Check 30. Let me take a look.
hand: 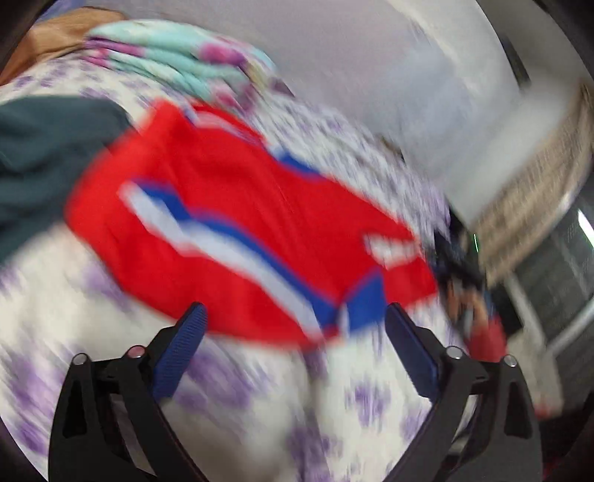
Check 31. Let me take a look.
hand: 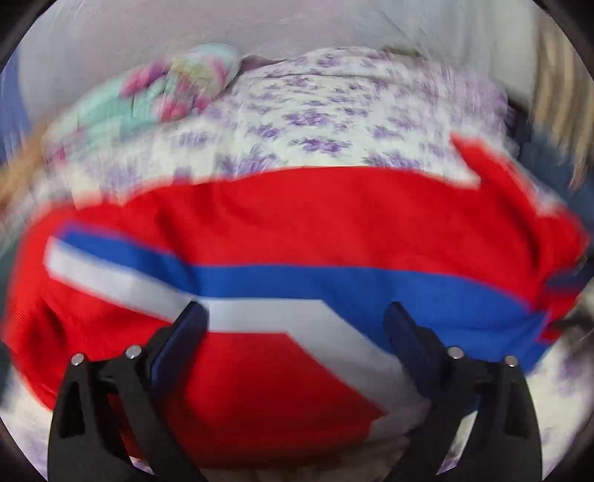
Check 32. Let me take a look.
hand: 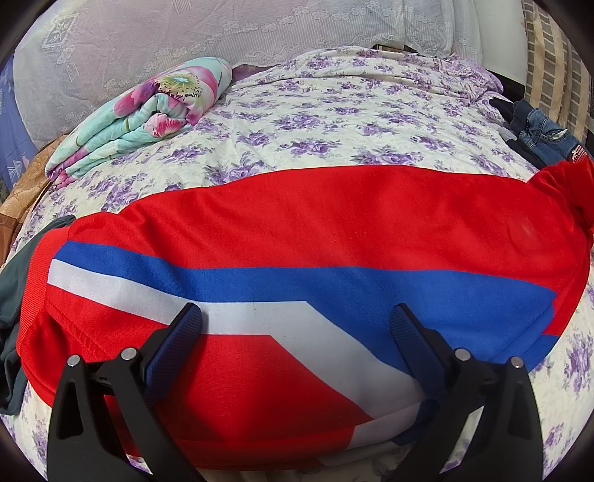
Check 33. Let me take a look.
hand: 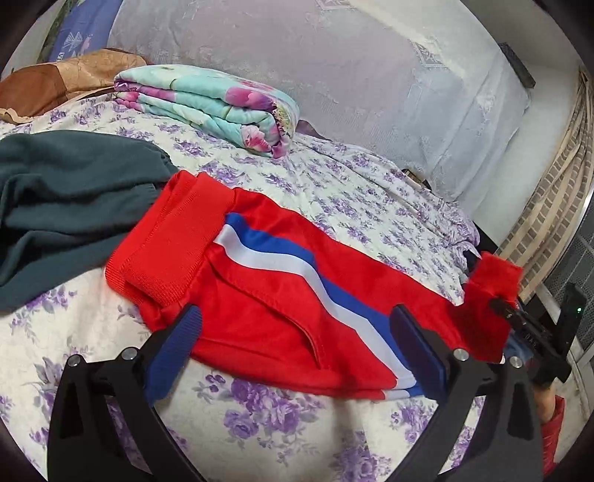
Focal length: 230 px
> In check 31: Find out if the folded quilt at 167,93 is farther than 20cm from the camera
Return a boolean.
True
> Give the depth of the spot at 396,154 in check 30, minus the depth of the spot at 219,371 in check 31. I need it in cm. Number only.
76.3
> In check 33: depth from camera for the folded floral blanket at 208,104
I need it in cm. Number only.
35.7
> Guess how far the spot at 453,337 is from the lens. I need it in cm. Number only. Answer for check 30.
36.0
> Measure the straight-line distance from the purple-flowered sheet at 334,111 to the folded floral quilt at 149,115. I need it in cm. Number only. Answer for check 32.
31.2
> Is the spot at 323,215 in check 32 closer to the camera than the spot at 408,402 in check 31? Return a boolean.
False
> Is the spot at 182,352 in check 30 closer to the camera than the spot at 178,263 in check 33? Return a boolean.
True
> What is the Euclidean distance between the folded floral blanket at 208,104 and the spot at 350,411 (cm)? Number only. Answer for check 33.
49.2
